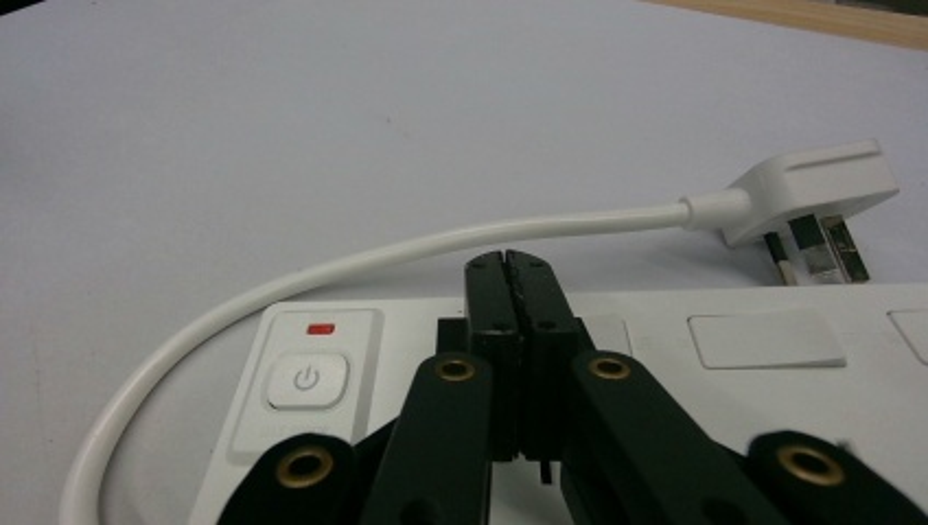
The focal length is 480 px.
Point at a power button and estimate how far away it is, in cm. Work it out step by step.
Pixel: (307, 383)
Edge pixels: (270, 380), (346, 380)
Size in pixels = 346 - 270 = 76 px
Actual size: about 1.8 cm
Distance = focal length * actual size / size in pixels = 480 * 1.8 / 76 = 11.4 cm
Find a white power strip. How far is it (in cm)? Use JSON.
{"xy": [799, 359], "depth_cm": 10.1}
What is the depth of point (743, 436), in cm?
9.0
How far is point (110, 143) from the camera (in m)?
0.234
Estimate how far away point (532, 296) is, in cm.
8.4
